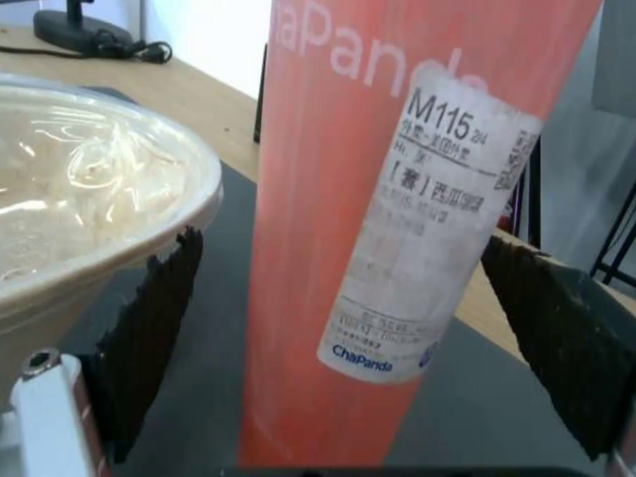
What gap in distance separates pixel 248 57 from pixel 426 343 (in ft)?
1.935

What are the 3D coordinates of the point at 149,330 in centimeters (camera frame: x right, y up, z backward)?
(-4.3, -1.8, -8.8)

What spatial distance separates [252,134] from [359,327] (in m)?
0.422

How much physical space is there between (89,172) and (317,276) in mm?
163

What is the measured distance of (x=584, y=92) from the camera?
5.868 ft

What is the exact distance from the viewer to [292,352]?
3.67 inches

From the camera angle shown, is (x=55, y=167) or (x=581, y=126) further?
(x=581, y=126)

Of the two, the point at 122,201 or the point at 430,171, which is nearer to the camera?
the point at 430,171

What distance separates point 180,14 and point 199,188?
639mm

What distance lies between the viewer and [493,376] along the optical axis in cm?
21.9

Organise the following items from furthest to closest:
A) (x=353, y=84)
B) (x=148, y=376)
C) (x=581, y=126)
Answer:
1. (x=581, y=126)
2. (x=148, y=376)
3. (x=353, y=84)

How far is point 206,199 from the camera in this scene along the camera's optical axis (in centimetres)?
15.4

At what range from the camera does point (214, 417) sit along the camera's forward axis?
5.97 inches

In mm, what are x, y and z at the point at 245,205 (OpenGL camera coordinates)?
(-64, 22, -305)

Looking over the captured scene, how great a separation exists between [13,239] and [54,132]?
0.048 meters

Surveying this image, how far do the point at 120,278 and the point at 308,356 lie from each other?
0.168 ft

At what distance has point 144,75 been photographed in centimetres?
55.9

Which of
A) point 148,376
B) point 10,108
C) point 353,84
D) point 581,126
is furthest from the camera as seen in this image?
point 581,126

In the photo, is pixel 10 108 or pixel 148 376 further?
pixel 10 108

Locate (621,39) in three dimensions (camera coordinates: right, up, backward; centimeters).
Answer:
(102.9, 50.5, -116.5)

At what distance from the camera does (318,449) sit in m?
0.104

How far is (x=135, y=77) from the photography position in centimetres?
54.0

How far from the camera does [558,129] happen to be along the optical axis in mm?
1888
